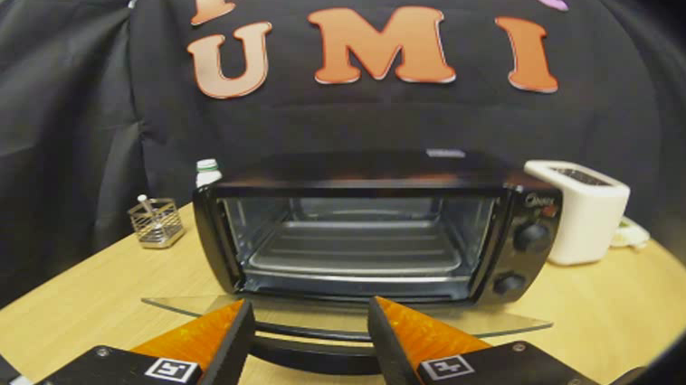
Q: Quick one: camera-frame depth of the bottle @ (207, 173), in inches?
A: Its depth is about 18.3 in.
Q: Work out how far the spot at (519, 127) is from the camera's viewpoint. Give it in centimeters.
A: Estimated at 64.6 cm.
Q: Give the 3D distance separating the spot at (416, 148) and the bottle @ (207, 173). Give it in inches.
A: approx 19.5 in
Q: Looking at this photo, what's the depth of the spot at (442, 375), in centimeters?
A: Estimated at 7.3 cm.
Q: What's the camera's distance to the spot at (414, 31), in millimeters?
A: It's 611 mm away.
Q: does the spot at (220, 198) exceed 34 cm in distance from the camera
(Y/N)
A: N
